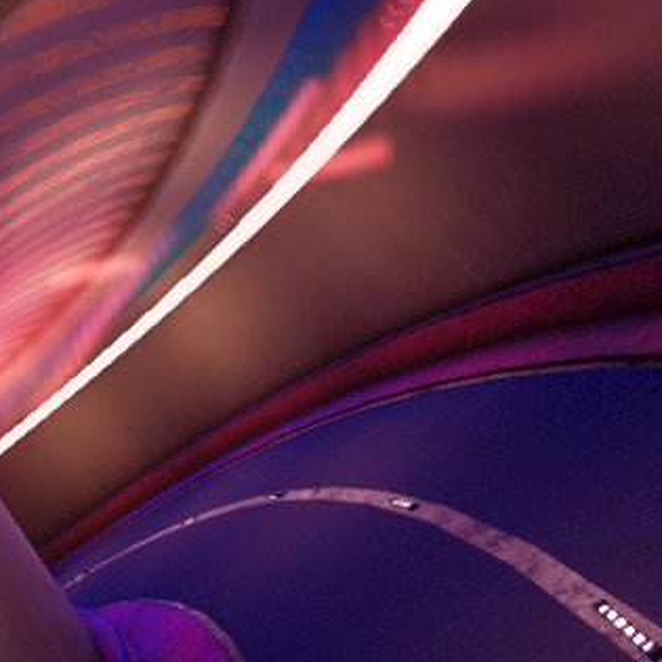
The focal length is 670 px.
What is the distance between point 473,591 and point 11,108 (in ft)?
40.5

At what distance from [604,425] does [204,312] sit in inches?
887

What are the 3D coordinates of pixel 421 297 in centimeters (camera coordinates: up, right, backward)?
(131, 289, -2410)

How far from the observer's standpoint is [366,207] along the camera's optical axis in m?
23.0

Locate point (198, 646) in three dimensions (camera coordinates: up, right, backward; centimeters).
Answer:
(-711, -319, -1647)

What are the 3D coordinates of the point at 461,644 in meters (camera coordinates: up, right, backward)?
(-4.28, 1.67, -10.88)

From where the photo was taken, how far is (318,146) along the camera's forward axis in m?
23.0

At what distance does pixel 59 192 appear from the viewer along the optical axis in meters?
19.9

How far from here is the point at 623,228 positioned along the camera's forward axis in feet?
52.9

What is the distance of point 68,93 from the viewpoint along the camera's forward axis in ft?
47.1

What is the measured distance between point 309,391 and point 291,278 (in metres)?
5.50

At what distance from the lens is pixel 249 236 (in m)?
29.2

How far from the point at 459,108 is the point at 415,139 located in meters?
2.28

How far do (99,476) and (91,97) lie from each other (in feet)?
102

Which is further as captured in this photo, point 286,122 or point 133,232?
point 133,232

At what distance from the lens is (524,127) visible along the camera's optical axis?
16.0 meters

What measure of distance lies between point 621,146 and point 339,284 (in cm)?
1370

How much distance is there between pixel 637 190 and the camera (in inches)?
589

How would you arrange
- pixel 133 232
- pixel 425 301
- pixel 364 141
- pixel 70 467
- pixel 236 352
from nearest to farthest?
pixel 364 141 → pixel 425 301 → pixel 133 232 → pixel 236 352 → pixel 70 467

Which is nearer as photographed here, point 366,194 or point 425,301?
point 366,194

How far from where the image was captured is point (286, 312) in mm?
29945

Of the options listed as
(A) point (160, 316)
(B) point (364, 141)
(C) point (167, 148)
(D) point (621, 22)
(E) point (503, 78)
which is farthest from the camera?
(A) point (160, 316)

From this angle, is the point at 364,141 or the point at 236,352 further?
the point at 236,352
